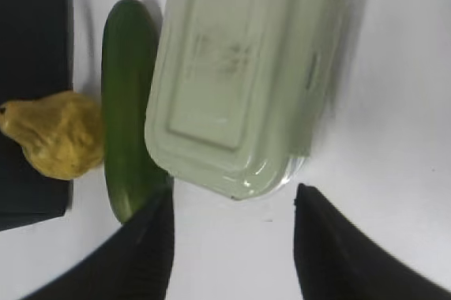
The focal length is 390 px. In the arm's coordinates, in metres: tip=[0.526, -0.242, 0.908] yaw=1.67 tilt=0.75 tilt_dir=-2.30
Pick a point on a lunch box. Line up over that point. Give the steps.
Lunch box: pixel (234, 75)
Going straight down, the gripper lands at: (344, 191)
Gap right in the image ≈ -0.037 m
Gap up in the image ≈ 0.063 m
Image right, in the arm's axes = (cos(yaw), sin(yaw)) = (cos(1.67), sin(1.67)) = (-0.099, 0.995)
Image up, in the arm's axes = (-sin(yaw), cos(yaw)) = (-0.995, -0.099)
Move = gap right × image right + gap up × image up = -0.037 × (-0.099, 0.995) + 0.063 × (-0.995, -0.099) = (-0.059, -0.043) m
Goal = tip + move = (0.526, -0.242) + (-0.059, -0.043) = (0.467, -0.285) m
Length of the move = √((-0.059)² + (-0.043)²) = 0.073 m
Already lined up (within 0.02 m)? 0.073 ≥ 0.02, so no
